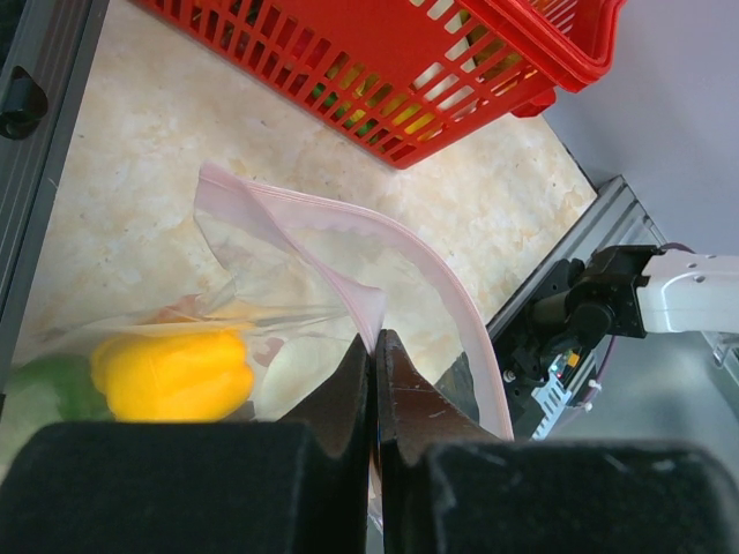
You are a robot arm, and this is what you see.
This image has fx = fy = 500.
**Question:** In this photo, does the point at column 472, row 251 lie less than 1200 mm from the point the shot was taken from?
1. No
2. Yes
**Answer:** 2

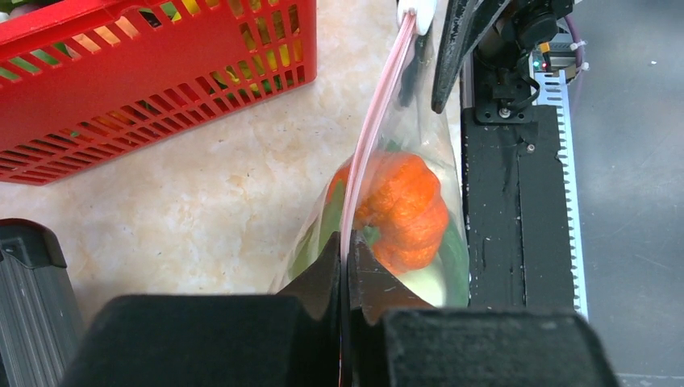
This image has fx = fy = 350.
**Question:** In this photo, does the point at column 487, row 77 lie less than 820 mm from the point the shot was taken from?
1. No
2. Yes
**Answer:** 2

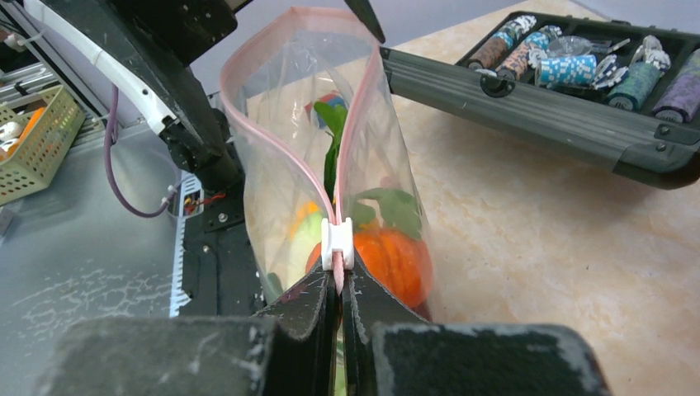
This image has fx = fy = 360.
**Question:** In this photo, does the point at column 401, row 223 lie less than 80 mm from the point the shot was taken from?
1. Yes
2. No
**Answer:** 2

